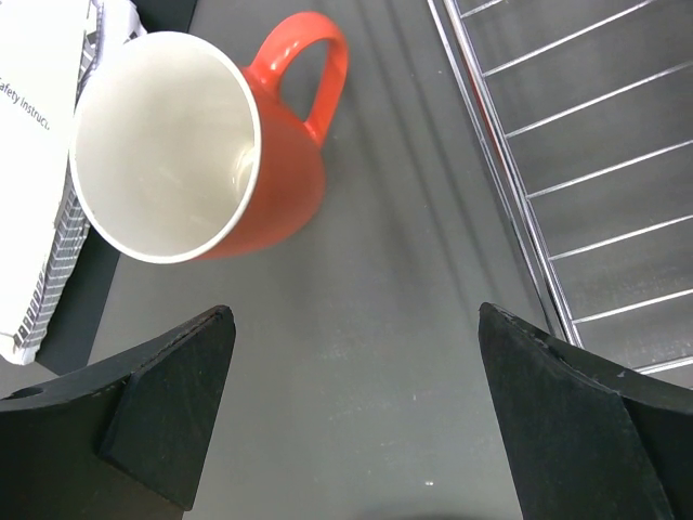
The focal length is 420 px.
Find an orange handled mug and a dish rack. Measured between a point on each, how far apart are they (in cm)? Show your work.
Orange handled mug: pixel (193, 165), depth: about 22.0 cm
Dish rack: pixel (576, 89), depth: about 20.5 cm
Gap in the image plane: about 19.6 cm
Depth gap = 22.0 - 20.5 = 1.5 cm
Straight-line distance = sqrt(gap in the image plane^2 + depth gap^2) = sqrt(19.6^2 + 1.5^2) = 19.7 cm
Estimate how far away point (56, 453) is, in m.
0.063
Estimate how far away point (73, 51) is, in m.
0.250
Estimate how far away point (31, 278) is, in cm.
28.5
